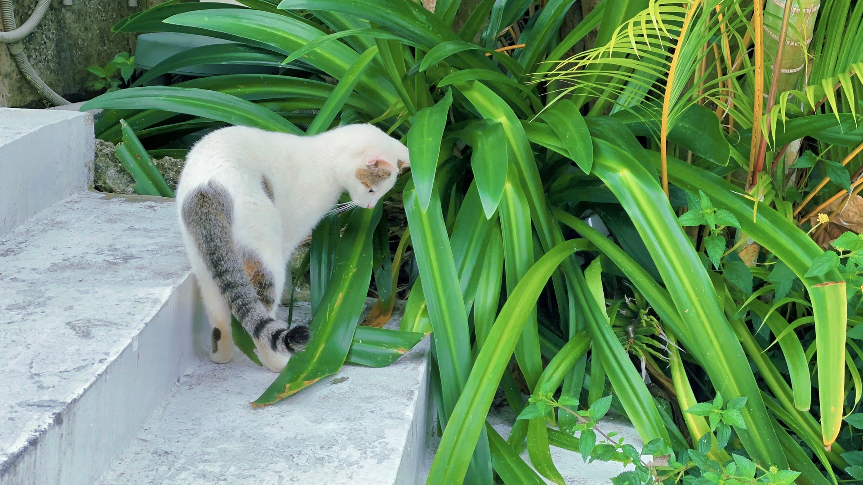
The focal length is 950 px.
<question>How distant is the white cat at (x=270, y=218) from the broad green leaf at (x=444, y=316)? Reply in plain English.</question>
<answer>In the real scene, the broad green leaf at (x=444, y=316) and the white cat at (x=270, y=218) are separated by 0.9 feet, point to point.</answer>
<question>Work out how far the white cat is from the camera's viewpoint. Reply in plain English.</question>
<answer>The range from the camera to the white cat is 4.2 feet.</answer>
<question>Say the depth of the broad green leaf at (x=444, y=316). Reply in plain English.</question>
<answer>Seen from the camera, the broad green leaf at (x=444, y=316) lies at a depth of 4.3 feet.</answer>
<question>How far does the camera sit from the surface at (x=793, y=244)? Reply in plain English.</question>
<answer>The surface at (x=793, y=244) sits 4.2 feet from the camera.</answer>
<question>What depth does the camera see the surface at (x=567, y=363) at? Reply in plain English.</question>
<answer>Measured from the camera, the surface at (x=567, y=363) is 4.5 feet away.</answer>
